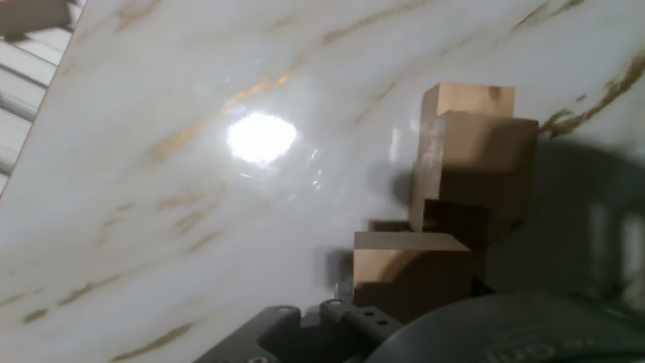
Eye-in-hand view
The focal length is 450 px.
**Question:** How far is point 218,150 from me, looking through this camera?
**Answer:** about 340 millimeters

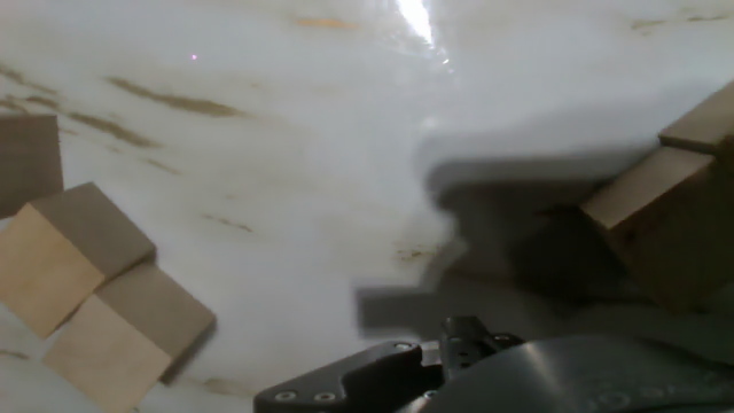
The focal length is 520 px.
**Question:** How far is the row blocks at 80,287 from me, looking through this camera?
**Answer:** about 240 millimeters

